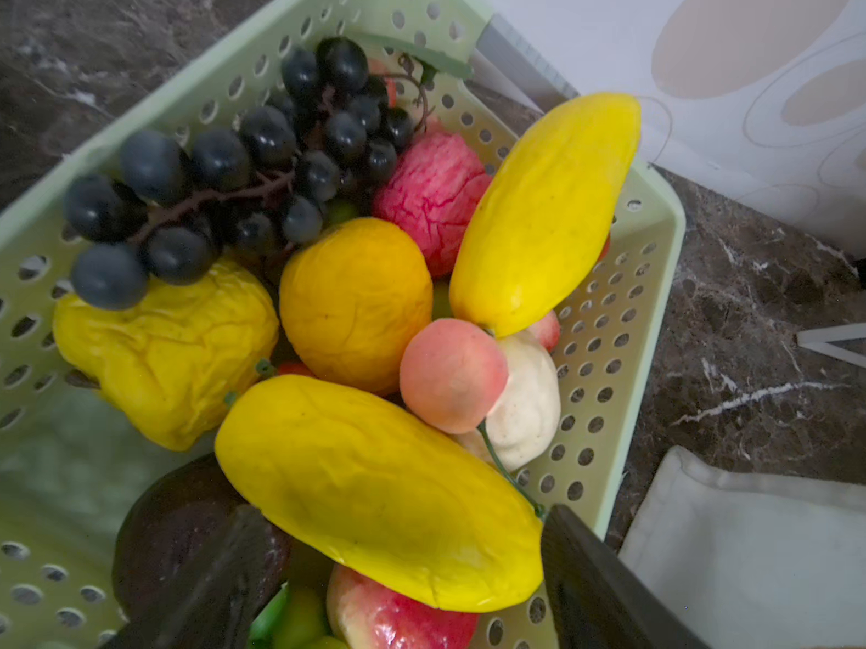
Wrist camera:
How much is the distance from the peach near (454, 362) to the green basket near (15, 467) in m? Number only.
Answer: 0.174
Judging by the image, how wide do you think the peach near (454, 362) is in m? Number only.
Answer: 0.036
